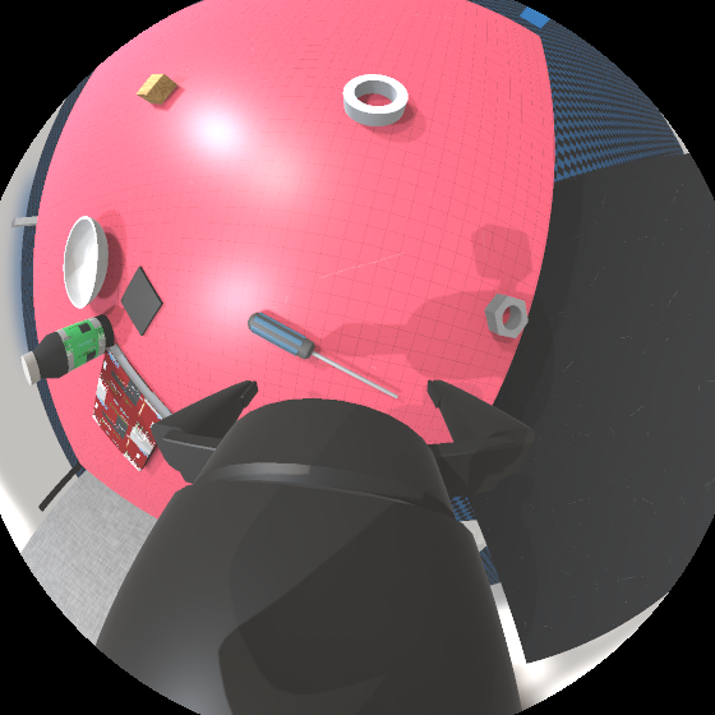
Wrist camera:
[request] How far is the book at [127, 407] from me, looking through this camera?
(A) 328 millimeters (B) 197 millimeters
[reply] (B)
[request] From the camera, how far is the screwdriver at [296, 344]?
(A) 173 millimeters (B) 79 millimeters (C) 381 millimeters
[reply] (A)
[request] How far is the bowl at [100, 266] from me, looking through this camera?
(A) 130 millimeters (B) 77 millimeters
[reply] (A)
